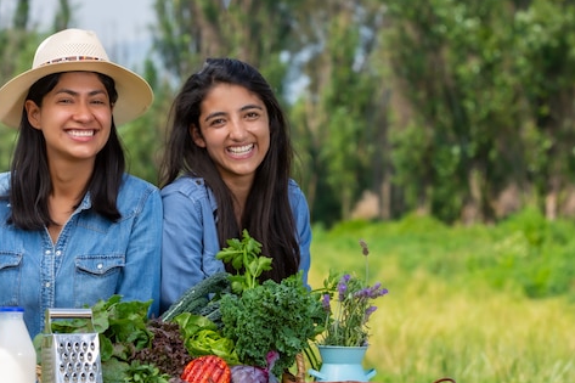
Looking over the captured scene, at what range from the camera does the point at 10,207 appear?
3501 millimetres

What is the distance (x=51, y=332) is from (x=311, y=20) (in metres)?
37.9

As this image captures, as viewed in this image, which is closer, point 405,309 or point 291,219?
point 291,219

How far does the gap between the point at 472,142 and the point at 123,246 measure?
2191cm

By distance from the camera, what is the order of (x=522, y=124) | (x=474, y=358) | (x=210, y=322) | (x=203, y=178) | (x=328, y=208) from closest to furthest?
(x=210, y=322) < (x=203, y=178) < (x=474, y=358) < (x=522, y=124) < (x=328, y=208)

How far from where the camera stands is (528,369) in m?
7.31

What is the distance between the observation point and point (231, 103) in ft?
12.4

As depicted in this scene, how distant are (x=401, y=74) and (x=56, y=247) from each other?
75.2 feet

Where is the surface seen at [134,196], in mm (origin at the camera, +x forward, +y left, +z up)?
(3606, 460, -15)

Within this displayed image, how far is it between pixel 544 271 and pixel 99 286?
1137 cm

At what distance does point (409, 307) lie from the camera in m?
11.3

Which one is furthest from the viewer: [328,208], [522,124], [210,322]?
[328,208]

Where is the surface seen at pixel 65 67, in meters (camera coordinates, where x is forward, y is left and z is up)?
(3.40, 0.63, 0.35)

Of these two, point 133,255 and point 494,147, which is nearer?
point 133,255

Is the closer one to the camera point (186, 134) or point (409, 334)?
point (186, 134)

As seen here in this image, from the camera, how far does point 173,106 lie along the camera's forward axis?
13.0ft

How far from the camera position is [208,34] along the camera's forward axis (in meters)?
27.8

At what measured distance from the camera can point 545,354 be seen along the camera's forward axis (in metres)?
8.21

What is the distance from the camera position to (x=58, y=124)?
3.42 metres

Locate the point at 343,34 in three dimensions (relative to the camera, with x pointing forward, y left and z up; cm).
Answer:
(3076, -143, 400)

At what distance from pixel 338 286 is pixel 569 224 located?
58.9 ft

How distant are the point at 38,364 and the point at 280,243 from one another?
1.05m

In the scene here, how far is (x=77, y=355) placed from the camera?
2768mm
